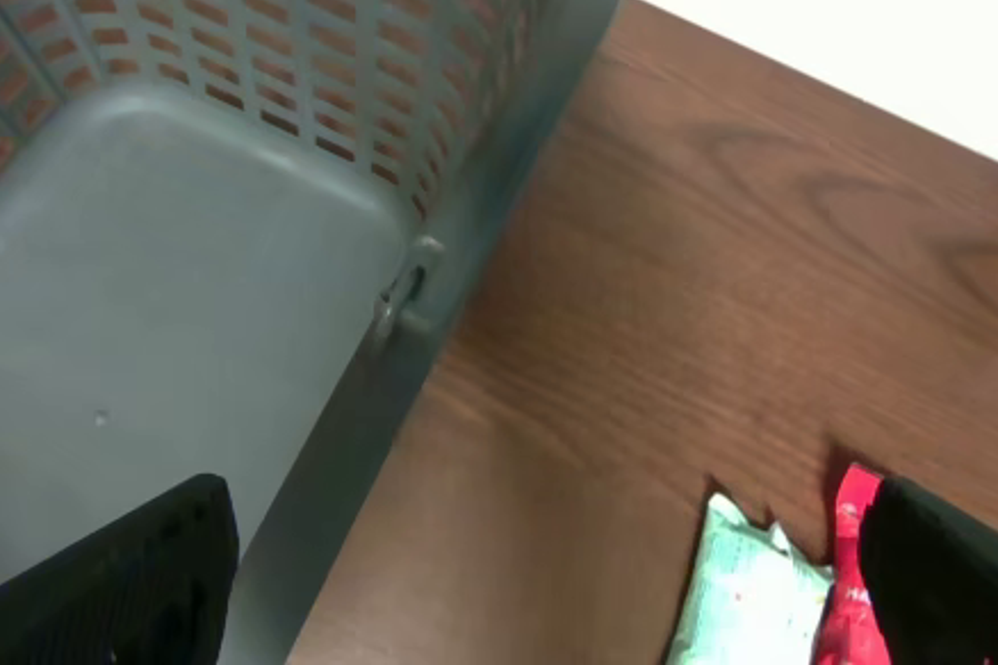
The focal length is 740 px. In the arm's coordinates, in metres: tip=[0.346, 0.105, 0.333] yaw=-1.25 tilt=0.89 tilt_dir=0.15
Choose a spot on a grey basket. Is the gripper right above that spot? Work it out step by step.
Grey basket: at (197, 62)
Where the gripper would land: (407, 564)
Offset right in the picture ≈ -0.147 m
Offset up in the picture ≈ 0.268 m
Picture right, in the arm's axes = (cos(yaw), sin(yaw)) = (cos(-1.25), sin(-1.25)) = (0.315, -0.949)
Picture up, in the arm's axes = (-sin(yaw), cos(yaw)) = (0.949, 0.315)
Move = offset right × picture right + offset up × picture up = -0.147 × (0.315, -0.949) + 0.268 × (0.949, 0.315) = (0.208, 0.224) m
Goal = tip + move = (0.346, 0.105) + (0.208, 0.224) = (0.554, 0.329) m
Length of the move = √(0.208² + 0.224²) = 0.306 m
Lined up (within 0.02 m)? 0.306 ≥ 0.02, so no
